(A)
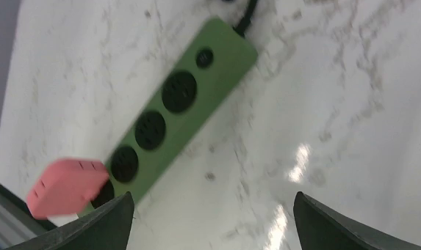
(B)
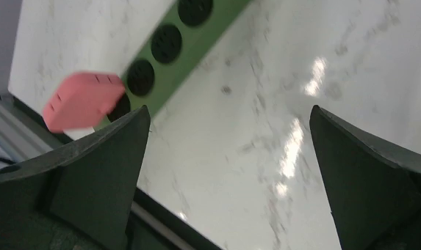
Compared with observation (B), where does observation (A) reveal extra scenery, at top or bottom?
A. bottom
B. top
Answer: B
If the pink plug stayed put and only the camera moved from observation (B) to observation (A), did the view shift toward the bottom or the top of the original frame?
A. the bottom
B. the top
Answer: B
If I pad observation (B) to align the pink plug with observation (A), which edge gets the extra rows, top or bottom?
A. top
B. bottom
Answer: A
